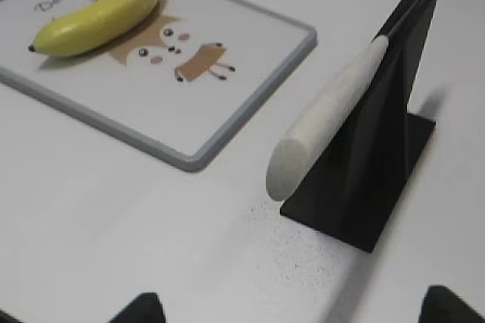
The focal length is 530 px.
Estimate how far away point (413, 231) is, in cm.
41.0
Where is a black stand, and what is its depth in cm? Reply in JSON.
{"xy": [347, 195], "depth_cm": 38.2}
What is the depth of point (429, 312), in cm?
11.1
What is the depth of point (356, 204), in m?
0.417
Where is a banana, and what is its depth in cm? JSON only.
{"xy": [73, 35], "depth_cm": 48.3}
